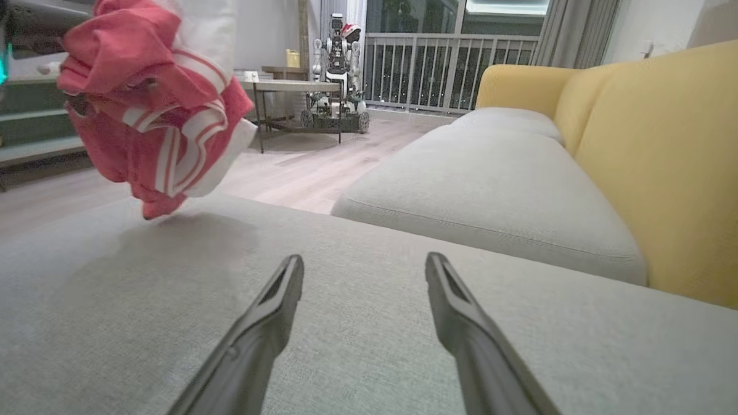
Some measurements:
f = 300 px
Q: In the actual world, pixel (150, 372) is how far from pixel (672, 396) (centimetres)? Format: JSON
A: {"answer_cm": 33.5}
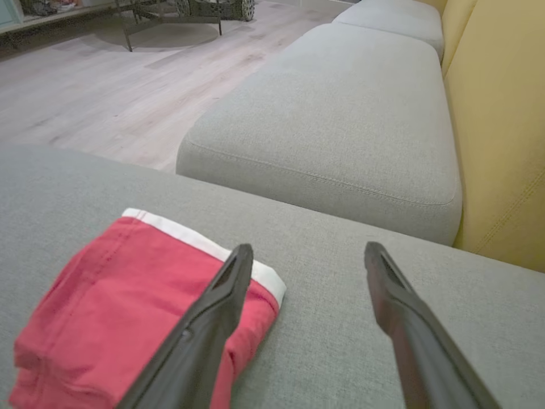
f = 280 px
Q: In the actual world, pixel (505, 347) is how far from pixel (284, 39) (centimetres)? Format: JSON
A: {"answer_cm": 250.4}
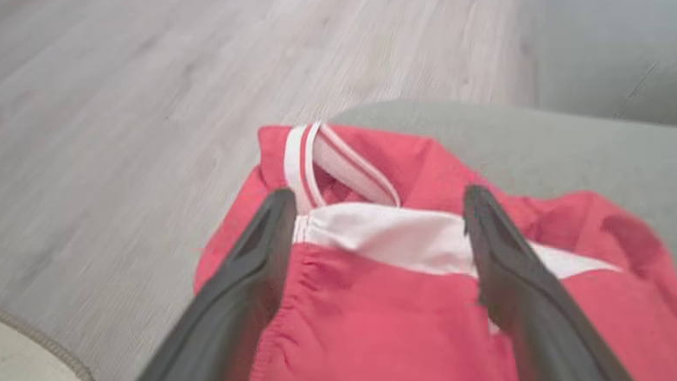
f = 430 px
Q: In the actual world, pixel (529, 130) is how far from pixel (329, 301) (centimetres)? Format: JSON
A: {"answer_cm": 20.2}
